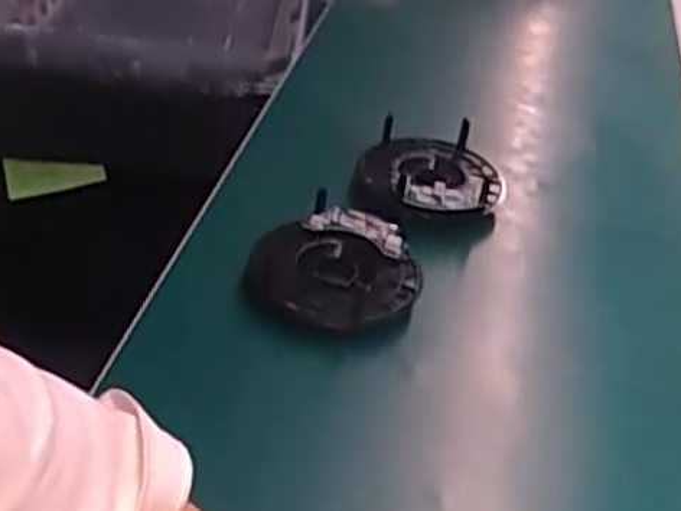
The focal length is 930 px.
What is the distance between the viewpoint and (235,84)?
3.017ft

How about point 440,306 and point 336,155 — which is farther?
point 336,155

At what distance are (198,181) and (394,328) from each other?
0.421m

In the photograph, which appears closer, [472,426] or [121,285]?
[472,426]

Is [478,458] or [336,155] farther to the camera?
[336,155]

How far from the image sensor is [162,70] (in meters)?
0.920

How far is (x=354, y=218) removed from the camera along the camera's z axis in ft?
1.916

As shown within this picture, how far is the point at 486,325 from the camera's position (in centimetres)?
55.6

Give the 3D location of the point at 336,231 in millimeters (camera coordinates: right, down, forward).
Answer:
(-2, -15, 583)

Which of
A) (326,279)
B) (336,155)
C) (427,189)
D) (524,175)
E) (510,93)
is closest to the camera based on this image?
(326,279)

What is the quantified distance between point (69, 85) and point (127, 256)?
7.79 inches

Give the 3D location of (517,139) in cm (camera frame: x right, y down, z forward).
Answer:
(14.3, -9.4, 75.5)

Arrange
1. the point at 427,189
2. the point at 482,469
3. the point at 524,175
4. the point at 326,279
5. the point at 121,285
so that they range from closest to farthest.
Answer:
the point at 482,469 < the point at 326,279 < the point at 427,189 < the point at 524,175 < the point at 121,285

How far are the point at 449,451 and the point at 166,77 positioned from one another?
57.3 centimetres

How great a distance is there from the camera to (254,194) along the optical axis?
3.010 feet

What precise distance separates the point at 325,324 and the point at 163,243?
1.604 ft

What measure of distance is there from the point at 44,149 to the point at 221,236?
21.8cm

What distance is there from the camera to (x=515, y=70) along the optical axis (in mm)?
860

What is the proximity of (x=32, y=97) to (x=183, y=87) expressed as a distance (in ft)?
0.504

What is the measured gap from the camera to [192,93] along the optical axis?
923mm

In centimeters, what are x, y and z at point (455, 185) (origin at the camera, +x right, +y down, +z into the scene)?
(7.7, -4.7, 62.7)

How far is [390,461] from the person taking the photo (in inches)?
18.84

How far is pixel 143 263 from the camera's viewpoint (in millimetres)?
1005
